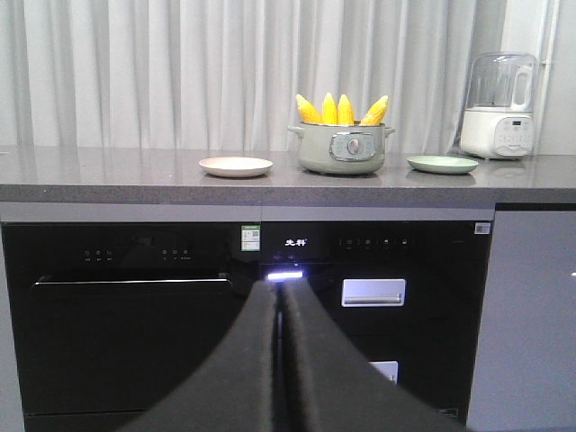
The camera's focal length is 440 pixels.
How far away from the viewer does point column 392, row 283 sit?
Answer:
I'd estimate 114.2 cm.
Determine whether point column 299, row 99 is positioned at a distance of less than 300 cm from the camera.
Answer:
Yes.
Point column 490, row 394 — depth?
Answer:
125.1 cm.
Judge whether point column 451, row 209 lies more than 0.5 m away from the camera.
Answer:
Yes.
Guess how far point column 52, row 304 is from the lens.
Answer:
Depth: 104.3 cm.
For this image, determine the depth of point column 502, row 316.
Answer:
Roughly 119.0 cm from the viewpoint.
